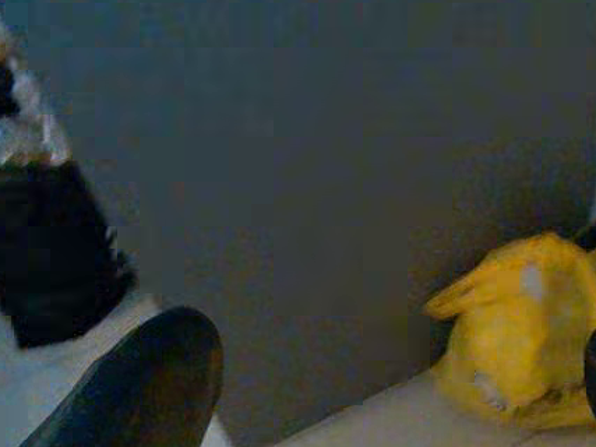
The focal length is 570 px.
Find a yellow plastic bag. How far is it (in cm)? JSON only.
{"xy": [528, 308], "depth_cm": 80.1}
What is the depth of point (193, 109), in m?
0.532
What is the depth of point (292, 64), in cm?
54.4
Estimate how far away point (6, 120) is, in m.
1.086
